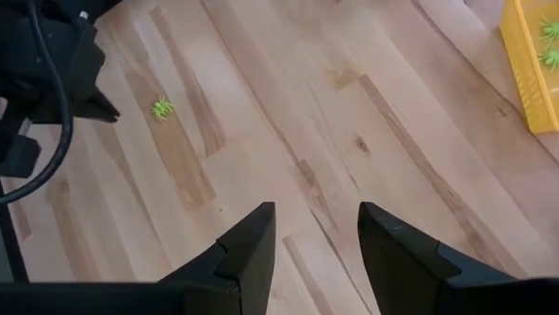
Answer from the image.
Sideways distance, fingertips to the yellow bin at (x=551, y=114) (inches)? The lateral shift required before the jaws line up with the yellow bin at (x=551, y=114) is 7.8 in right.
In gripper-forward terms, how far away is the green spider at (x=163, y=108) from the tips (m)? The fingertips would draw level with the green spider at (x=163, y=108) after a forward move of 0.300 m.
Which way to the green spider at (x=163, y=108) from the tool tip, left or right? The side of the gripper that the green spider at (x=163, y=108) is on is the left.
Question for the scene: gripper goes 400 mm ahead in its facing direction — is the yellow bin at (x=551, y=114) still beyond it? No.
